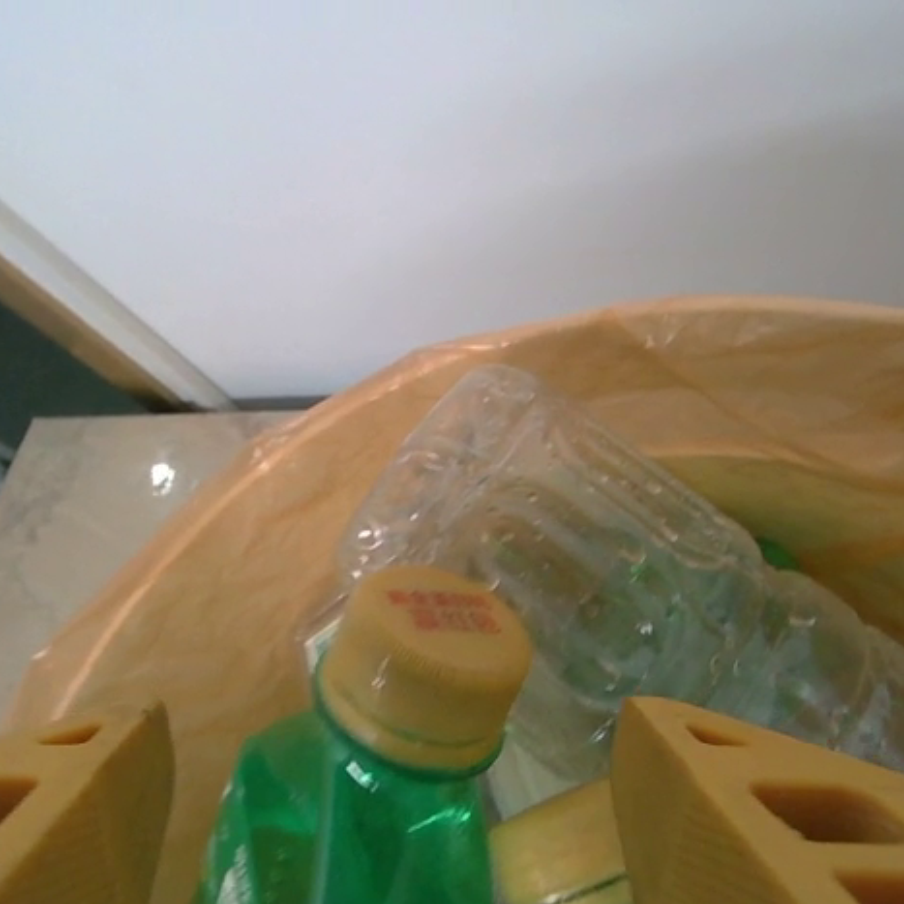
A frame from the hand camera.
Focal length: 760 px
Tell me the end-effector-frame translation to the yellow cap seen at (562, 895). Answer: 1.0 in right; 1.5 in down; 0.2 in forward
